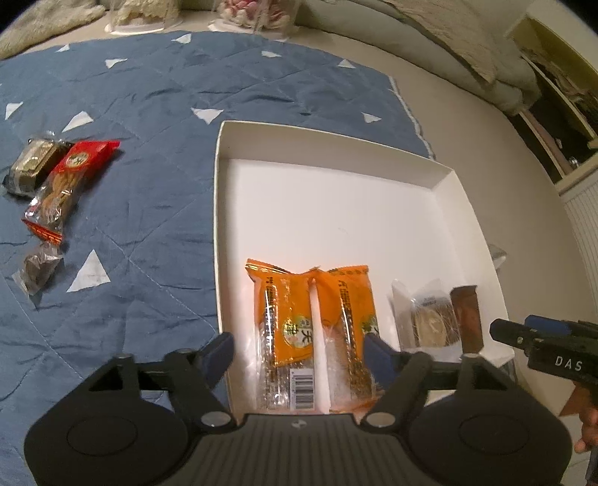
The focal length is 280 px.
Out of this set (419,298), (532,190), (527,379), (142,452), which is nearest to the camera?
(142,452)

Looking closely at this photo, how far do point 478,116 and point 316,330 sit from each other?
100.5 cm

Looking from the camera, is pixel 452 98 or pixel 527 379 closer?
pixel 527 379

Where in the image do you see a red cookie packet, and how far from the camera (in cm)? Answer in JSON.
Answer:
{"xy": [67, 179], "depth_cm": 18.5}

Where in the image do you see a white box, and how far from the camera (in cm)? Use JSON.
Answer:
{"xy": [283, 209], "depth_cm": 27.3}

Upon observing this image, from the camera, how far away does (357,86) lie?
437mm

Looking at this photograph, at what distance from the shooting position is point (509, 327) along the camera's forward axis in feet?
0.557

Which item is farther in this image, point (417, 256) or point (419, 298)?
point (417, 256)

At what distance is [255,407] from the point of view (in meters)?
0.194

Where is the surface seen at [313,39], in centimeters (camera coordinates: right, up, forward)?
(3.7, 61.2, 53.9)

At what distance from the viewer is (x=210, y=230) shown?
0.242 meters

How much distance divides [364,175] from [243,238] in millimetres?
186

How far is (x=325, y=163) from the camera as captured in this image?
31.0cm

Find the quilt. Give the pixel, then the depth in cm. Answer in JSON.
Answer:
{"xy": [149, 97], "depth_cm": 27.3}

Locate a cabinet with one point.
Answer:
(561, 111)

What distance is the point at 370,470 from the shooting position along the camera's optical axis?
4.4cm

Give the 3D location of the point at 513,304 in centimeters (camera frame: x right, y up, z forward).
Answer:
(38.1, -5.3, 38.7)

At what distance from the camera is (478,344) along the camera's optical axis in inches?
11.48

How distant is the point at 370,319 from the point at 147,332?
180 mm

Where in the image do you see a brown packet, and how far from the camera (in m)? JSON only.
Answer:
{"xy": [467, 314], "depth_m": 0.293}

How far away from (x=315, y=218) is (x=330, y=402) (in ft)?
0.577

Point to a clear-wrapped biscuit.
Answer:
[429, 318]

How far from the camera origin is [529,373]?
1.099 ft
